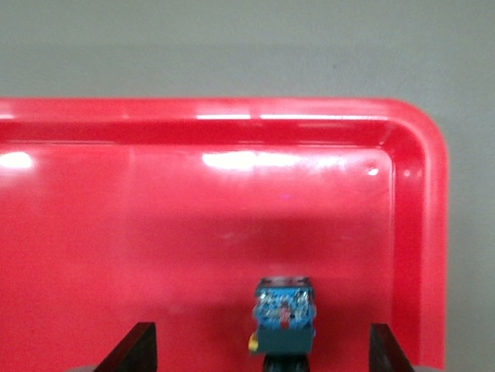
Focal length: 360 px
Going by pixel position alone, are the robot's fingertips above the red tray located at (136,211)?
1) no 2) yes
1

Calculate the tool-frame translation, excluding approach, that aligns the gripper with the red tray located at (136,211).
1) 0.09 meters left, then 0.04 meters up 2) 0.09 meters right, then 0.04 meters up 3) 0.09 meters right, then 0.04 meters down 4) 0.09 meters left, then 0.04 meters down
1

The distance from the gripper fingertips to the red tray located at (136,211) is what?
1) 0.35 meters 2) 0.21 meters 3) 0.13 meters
3

